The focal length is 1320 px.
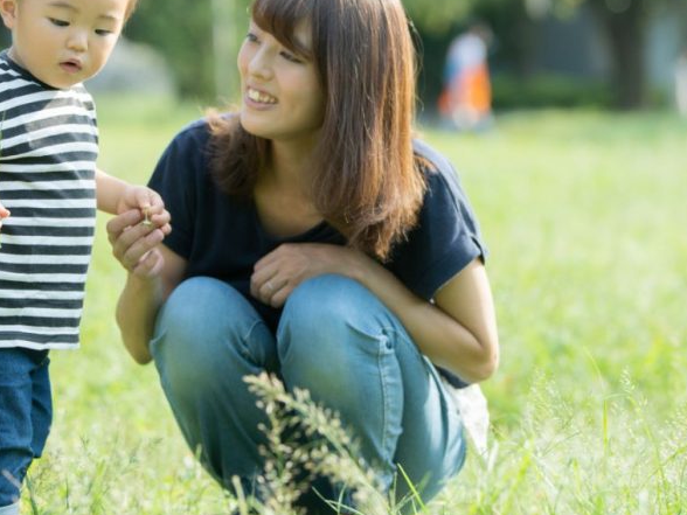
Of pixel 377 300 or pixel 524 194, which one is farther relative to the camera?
pixel 524 194

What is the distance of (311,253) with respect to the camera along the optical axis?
9.56 ft

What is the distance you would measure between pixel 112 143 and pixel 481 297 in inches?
419

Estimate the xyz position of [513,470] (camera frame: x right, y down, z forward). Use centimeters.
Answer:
(38, 47, 298)

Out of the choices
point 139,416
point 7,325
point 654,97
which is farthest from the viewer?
point 654,97

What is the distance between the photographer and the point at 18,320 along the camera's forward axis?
2.55m

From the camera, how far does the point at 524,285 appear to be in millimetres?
5394

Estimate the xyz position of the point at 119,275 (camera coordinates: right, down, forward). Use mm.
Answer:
(-1001, 79, 5878)

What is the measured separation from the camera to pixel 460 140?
15803mm

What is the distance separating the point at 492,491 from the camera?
288 centimetres

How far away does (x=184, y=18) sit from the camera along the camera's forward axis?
2176cm

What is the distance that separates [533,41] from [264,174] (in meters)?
33.7

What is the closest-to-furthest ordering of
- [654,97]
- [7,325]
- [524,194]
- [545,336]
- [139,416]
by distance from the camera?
1. [7,325]
2. [139,416]
3. [545,336]
4. [524,194]
5. [654,97]

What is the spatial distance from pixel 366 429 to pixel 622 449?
525 millimetres

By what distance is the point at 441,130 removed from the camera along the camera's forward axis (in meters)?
22.6

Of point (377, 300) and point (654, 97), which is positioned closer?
point (377, 300)

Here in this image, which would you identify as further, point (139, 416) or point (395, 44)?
point (139, 416)

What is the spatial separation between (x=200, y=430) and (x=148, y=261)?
396mm

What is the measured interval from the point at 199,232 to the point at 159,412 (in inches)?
36.1

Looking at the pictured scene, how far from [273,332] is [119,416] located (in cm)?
82

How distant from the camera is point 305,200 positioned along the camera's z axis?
3052 mm

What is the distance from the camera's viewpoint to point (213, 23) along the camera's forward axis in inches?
846

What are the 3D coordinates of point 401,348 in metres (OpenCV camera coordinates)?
(0.12, 0.20, 2.86)
